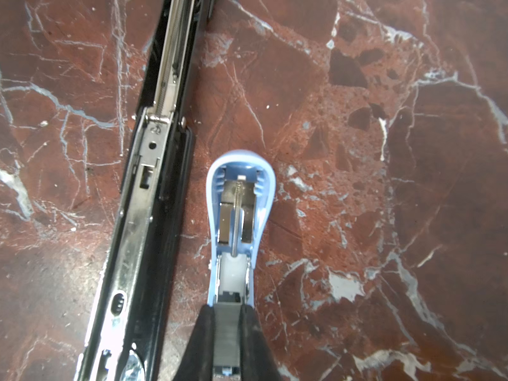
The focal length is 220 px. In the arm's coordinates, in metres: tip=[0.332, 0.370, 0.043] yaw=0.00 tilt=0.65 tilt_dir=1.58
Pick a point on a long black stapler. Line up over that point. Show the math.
Long black stapler: pixel (145, 197)
Going straight down, the gripper lands at: (221, 314)
Gap right in the image ≈ -0.038 m
Gap up in the image ≈ 0.049 m
Image right, in the arm's axes = (cos(yaw), sin(yaw)) = (cos(0.00), sin(0.00)) = (1.000, 0.000)
Image up, in the arm's axes = (-sin(yaw), cos(yaw)) = (0.000, 1.000)
Move = gap right · image right + gap up · image up = -0.038 · (1.000, 0.000) + 0.049 · (0.000, 1.000) = (-0.038, 0.049) m
Target = tip + move = (0.332, 0.370) + (-0.038, 0.049) = (0.294, 0.419) m
Length of the move = √((-0.038)² + 0.049²) = 0.062 m
Lined up before the move (within 0.02 m)? 0.062 ≥ 0.02, so no
